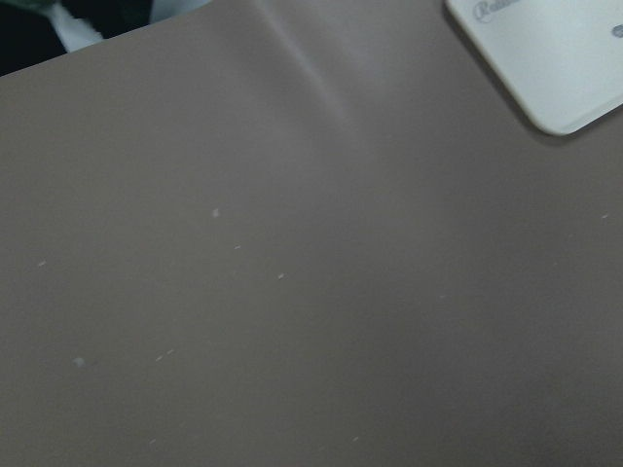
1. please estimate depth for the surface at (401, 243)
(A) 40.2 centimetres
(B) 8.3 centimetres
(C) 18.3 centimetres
(A)
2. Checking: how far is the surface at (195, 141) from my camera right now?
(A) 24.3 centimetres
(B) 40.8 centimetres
(B)
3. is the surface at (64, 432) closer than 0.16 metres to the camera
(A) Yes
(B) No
(B)
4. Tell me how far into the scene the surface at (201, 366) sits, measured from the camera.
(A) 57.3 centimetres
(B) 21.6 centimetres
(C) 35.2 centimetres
(C)
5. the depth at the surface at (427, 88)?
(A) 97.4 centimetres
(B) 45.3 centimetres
(B)
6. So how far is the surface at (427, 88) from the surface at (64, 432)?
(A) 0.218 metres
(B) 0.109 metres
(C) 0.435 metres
(C)
